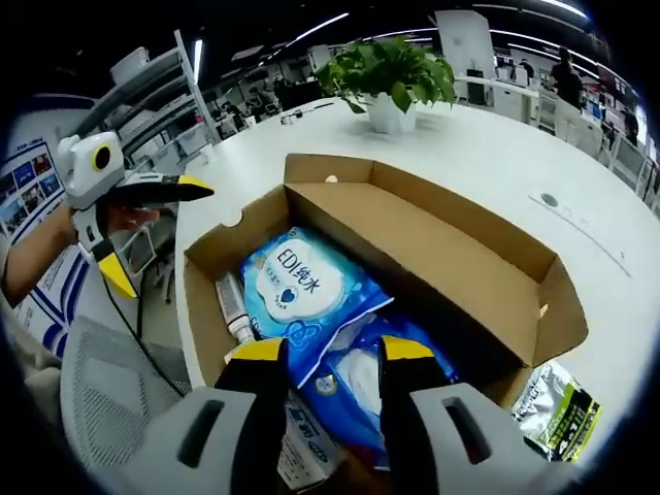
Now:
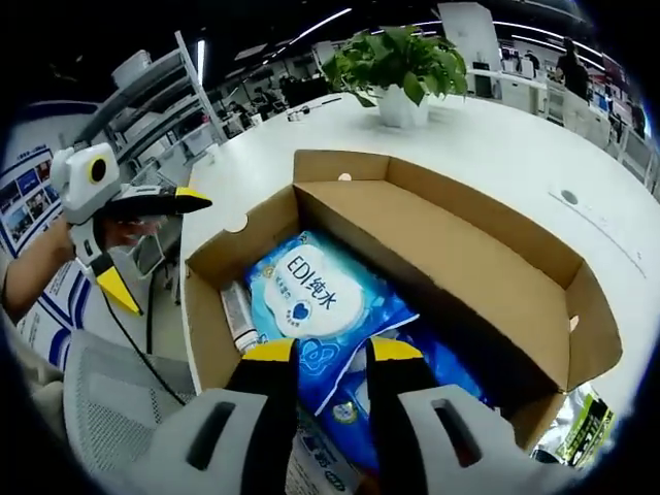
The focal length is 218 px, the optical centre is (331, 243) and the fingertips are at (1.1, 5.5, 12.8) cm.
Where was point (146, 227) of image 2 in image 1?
[150, 213]
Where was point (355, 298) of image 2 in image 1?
[336, 284]
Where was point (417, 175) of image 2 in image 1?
[398, 179]
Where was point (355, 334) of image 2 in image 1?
[335, 315]
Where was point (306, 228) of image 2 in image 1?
[296, 224]
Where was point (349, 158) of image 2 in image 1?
[336, 162]
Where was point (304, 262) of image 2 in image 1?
[293, 254]
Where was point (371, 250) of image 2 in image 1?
[353, 243]
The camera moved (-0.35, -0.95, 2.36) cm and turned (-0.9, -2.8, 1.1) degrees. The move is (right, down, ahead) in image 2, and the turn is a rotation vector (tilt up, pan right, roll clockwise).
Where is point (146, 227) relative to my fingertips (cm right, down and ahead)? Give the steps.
In image 1: (150, 213)
Lens distortion: too large to triangulate
Depth ≈ 19.8 cm
Right of the camera ≈ -22.9 cm
Down from the camera ≈ -2.0 cm
Offset = (right, down, depth) - fingertips = (-22.9, -2.0, 19.8) - (1.1, 5.5, 12.8) = (-24.0, -7.5, 7.0) cm
Between the fingers? no
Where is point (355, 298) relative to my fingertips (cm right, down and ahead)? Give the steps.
In image 1: (336, 284)
Lens distortion: small
With the camera's turn undone = (336, 284) rotated by (0.9, 2.8, -1.1) degrees = (347, 280)
Disparity in y = 280 - 298 = -18 px
Pixels from centre = 280 - 243 = 37 px
Depth = (focal length × move down - pixels from centre × move ahead) / disparity = (218 × (-0.95) - 37 × 2.36) / (-18) = (-207.1 - 87.32) / (-18) = -294.42 / (-18) = 16.4 cm
Right of the camera = (x - centre x) × depth / focal length = (355 - 331) × 16.4 / 218 = 1.8 cm
Down from the camera = (y - centre y) × depth / focal length = (298 - 243) × 16.4 / 218 = 4.1 cm
Offset = (right, down, depth) - fingertips = (1.8, 4.1, 16.4) - (1.1, 5.5, 12.8) = (0.7, -1.4, 3.6) cm
Between the fingers? no
